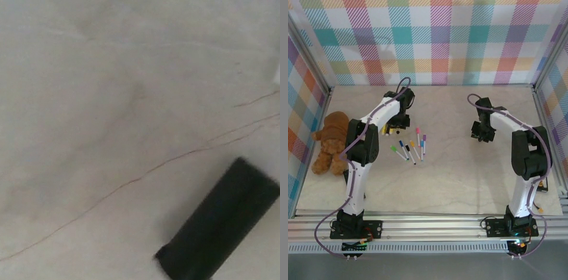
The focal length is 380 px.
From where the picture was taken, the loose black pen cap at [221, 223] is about 9.8 cm away.
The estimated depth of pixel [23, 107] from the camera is 11.1 cm.
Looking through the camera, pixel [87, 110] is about 10.9 cm away.
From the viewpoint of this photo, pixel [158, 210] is 11.2 cm away.
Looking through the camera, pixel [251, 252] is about 11.0 cm away.
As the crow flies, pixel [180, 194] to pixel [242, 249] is 2.5 cm.
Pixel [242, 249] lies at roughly 11.0 cm from the camera.
